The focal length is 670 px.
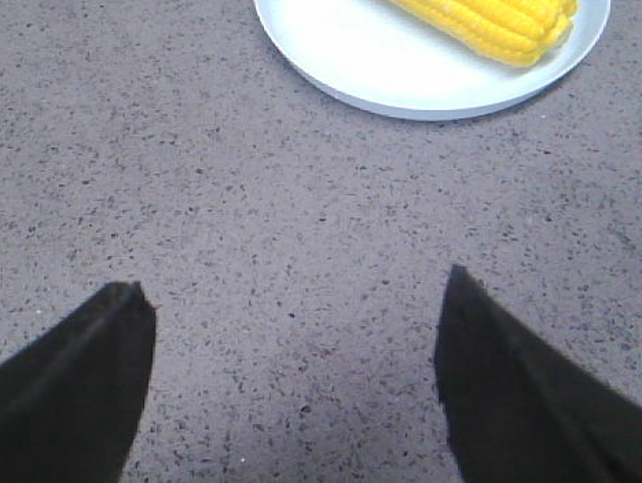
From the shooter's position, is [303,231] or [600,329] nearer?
[600,329]

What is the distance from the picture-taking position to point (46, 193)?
1.015 ft

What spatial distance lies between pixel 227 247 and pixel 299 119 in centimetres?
7.6

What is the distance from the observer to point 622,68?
0.336 meters

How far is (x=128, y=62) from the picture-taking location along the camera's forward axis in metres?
0.347

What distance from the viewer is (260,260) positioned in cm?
29.0

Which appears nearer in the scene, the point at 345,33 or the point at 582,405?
the point at 582,405

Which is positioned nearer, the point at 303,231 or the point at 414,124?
the point at 303,231

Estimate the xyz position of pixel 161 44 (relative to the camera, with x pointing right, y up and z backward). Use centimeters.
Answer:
(-8.6, 10.6, -35.3)

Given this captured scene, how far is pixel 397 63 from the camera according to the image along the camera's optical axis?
33.6cm

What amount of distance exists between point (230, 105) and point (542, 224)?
0.157 metres

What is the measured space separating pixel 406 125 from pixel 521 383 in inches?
9.53

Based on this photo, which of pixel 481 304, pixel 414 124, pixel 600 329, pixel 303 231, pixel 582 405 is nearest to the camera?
pixel 582 405

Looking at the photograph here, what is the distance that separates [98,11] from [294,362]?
0.759ft

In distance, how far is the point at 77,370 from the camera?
3.56 inches

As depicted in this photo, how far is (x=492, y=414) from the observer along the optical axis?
0.100 meters

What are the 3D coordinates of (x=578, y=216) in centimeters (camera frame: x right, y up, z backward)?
(11.0, 1.1, -29.6)

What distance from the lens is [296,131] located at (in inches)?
12.68

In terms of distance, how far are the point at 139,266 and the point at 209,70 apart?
114mm

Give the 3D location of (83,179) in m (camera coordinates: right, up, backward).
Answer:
(-0.112, 0.029, -0.313)

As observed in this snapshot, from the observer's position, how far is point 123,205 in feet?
1.001

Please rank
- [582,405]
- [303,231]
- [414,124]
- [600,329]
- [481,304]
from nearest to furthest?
[582,405] < [481,304] < [600,329] < [303,231] < [414,124]

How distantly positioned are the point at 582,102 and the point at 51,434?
0.302 meters
